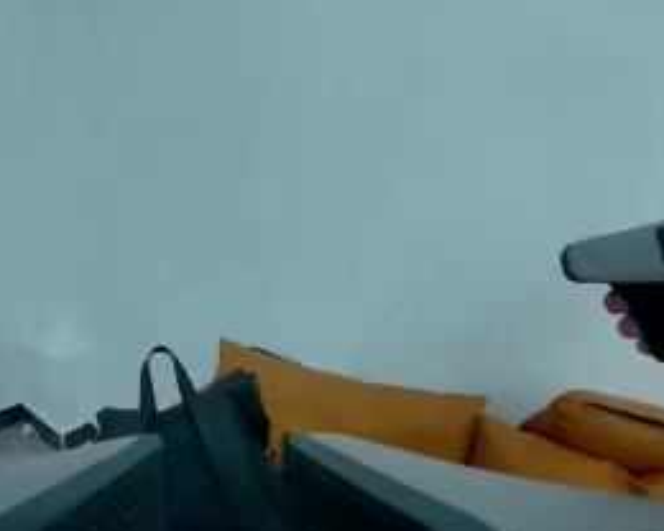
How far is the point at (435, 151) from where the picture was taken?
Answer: 81.1 centimeters
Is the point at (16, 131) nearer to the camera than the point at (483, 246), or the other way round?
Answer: the point at (483, 246)
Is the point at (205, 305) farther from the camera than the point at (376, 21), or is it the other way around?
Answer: the point at (205, 305)
